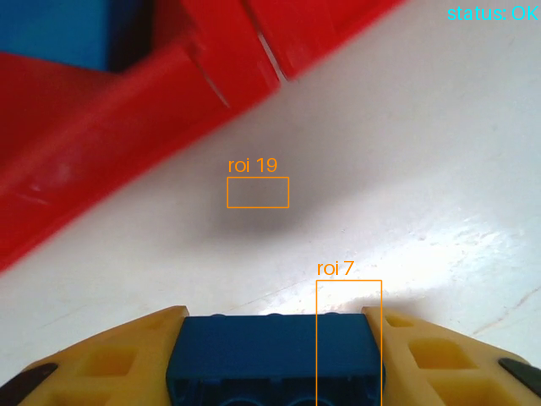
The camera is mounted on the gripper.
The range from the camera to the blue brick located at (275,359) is seven centimetres.
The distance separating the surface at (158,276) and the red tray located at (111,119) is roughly eight centimetres.
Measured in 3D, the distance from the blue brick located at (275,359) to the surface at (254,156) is eight centimetres.
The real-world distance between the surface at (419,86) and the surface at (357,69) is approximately two centimetres.
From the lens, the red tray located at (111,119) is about eight centimetres away.
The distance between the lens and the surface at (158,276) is fourteen centimetres.
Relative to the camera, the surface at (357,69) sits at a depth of twelve centimetres.
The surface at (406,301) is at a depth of fourteen centimetres.
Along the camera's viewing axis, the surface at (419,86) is twelve centimetres out.
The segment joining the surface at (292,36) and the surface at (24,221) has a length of nine centimetres.
